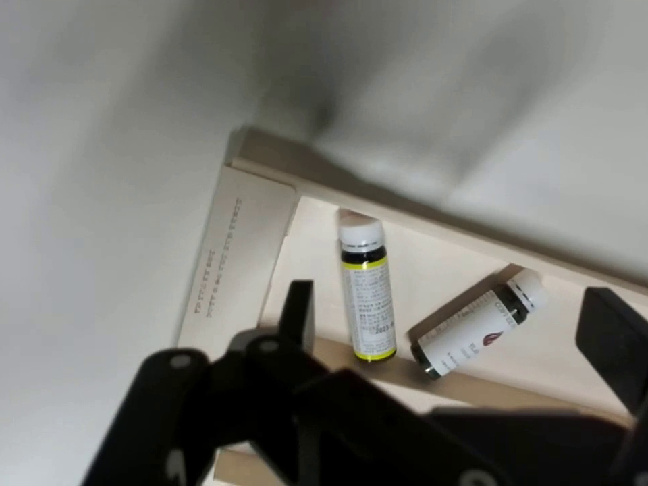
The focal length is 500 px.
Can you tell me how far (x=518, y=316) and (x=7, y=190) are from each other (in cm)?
27.1

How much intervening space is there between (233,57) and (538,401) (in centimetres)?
26.4

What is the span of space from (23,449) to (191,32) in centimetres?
25.7

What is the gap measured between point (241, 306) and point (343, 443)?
18.2 centimetres

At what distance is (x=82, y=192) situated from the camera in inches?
10.05

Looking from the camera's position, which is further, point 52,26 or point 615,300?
point 52,26

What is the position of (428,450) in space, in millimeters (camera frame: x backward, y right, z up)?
(-74, 16, -32)

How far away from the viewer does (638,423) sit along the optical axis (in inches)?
3.21

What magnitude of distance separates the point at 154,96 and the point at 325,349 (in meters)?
0.158

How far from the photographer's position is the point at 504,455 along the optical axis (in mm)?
83

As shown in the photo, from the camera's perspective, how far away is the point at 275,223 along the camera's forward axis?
0.239 meters

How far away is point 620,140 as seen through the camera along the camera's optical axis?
0.255 metres

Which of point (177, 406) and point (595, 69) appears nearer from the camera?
point (177, 406)

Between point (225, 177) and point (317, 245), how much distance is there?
2.46 inches

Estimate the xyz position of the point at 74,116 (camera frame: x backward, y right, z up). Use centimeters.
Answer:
(-24.3, -11.7, 6.0)

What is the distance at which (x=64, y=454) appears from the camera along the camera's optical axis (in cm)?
30.7

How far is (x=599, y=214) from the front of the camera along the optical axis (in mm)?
269

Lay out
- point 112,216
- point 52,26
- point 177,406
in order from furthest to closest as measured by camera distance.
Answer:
point 112,216 → point 52,26 → point 177,406

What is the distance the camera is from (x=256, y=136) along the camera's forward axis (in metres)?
0.249

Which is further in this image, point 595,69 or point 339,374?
point 595,69

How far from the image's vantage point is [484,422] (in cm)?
9.2

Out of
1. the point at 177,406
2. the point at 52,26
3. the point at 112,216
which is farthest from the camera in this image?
the point at 112,216

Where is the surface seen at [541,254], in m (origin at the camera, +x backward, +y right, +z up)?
(-0.275, 0.124, -0.006)
